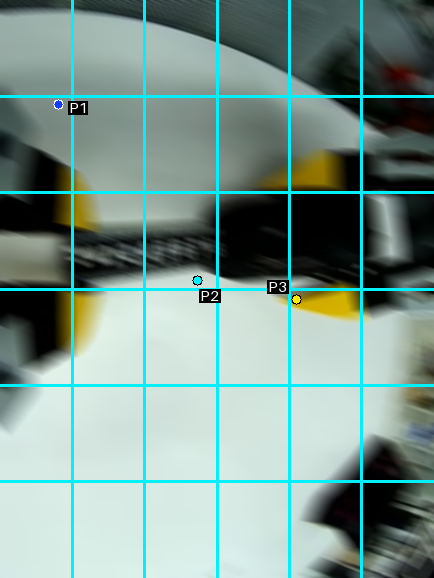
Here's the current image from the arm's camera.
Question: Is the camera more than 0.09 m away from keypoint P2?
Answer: yes

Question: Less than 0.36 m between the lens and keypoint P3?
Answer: yes

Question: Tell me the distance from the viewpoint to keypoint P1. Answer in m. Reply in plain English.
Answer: The depth is 0.104 m.

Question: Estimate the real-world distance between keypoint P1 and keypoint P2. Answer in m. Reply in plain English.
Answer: Around 0.134 m.

